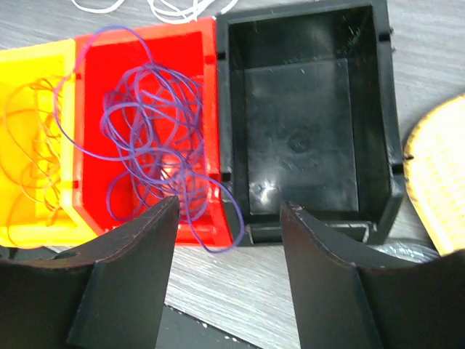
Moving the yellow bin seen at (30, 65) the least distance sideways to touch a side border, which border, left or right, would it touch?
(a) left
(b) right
(a)
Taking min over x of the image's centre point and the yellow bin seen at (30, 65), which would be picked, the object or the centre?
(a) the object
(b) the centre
(a)
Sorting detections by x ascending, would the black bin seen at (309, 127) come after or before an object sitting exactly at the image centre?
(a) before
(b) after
(b)
